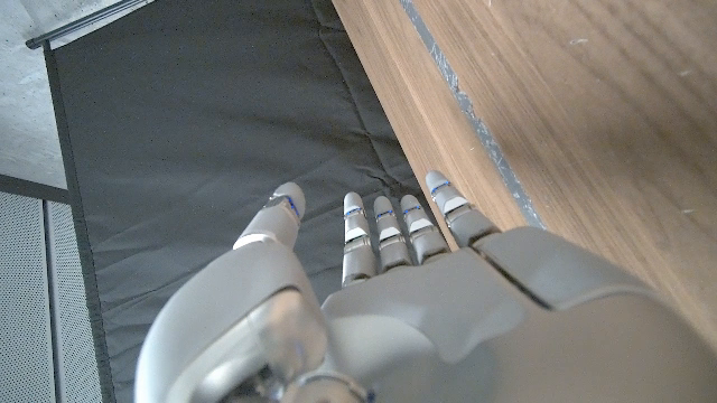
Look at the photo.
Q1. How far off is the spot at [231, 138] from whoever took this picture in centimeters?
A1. 59.3 cm

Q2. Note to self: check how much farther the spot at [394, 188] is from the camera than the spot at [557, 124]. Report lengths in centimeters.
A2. 36.4 cm

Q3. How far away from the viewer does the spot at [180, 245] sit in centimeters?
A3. 58.1 cm

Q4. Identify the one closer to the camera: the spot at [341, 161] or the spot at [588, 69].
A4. The spot at [588, 69]

